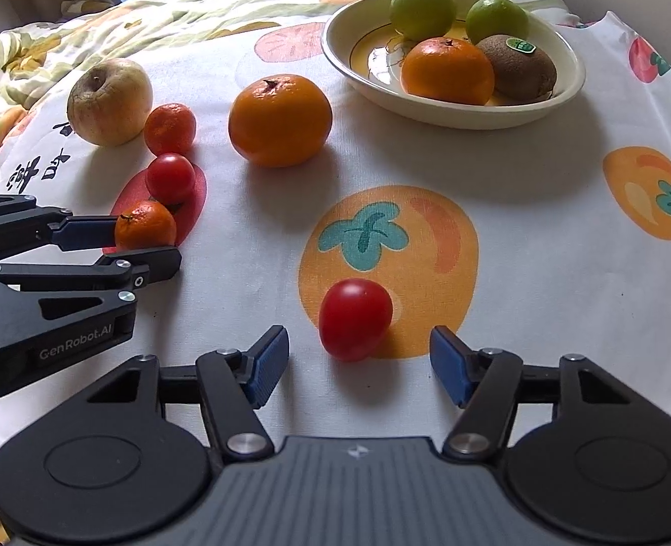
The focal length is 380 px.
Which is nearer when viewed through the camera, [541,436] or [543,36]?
[541,436]

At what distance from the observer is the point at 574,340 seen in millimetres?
154

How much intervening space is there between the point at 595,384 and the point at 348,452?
6.2cm

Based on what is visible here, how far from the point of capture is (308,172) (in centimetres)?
21.8

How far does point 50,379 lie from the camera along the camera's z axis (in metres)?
0.173

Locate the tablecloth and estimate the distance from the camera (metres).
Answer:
(528, 247), 0.180 metres

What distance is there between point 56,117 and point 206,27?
600 mm

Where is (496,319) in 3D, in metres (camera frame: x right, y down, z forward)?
(0.075, 0.023, 0.165)

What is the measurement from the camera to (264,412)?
15.8 centimetres

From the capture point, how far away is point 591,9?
27.19 inches

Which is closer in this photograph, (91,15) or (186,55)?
(186,55)

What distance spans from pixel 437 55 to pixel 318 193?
10.9 centimetres

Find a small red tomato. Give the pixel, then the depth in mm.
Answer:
(355, 318), 149 mm

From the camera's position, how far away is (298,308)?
0.589ft

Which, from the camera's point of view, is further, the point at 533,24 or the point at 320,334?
the point at 533,24

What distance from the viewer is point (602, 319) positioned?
15.6 cm

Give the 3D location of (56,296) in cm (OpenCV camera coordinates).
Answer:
(-9.9, 1.0, 10.7)

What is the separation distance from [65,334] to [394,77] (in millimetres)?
255

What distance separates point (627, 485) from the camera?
0.125ft
